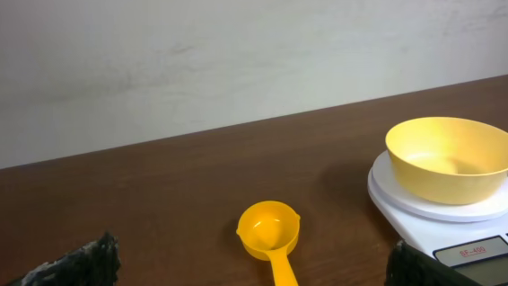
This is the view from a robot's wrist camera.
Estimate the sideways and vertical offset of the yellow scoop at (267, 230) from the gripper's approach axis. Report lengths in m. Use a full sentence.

Move the gripper 0.012 m right and 0.149 m down.

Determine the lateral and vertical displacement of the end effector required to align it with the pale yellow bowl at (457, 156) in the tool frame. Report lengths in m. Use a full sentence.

Go 0.236 m right and 0.081 m down.

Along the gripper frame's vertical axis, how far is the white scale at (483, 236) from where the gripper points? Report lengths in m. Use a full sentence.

The gripper's vertical error to the white scale at (483, 236), expressed in its own frame, is 0.114 m down.

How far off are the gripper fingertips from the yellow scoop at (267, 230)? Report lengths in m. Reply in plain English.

Distance from the fingertips to the yellow scoop at (267, 230): 0.238 m.

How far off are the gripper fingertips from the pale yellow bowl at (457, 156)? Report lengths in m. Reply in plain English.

Distance from the fingertips to the pale yellow bowl: 0.342 m.

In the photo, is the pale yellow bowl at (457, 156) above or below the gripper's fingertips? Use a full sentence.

In the photo, the pale yellow bowl at (457, 156) is above the gripper's fingertips.

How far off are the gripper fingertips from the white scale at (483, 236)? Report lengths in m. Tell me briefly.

Distance from the fingertips to the white scale: 0.273 m.

